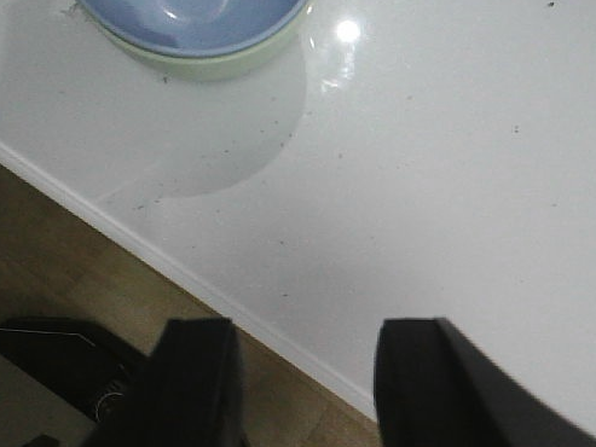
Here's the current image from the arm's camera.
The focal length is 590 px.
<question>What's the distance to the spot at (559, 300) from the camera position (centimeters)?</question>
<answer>Approx. 32.6cm</answer>
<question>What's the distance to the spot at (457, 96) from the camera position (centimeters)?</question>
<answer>Approx. 35.5cm</answer>
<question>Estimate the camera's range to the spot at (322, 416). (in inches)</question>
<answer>Approx. 41.4in</answer>
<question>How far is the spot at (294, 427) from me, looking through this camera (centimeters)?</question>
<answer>Approx. 104.5cm</answer>
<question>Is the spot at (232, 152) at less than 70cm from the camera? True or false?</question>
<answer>True</answer>
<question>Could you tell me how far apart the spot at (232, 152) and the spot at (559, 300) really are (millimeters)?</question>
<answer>Approx. 197mm</answer>
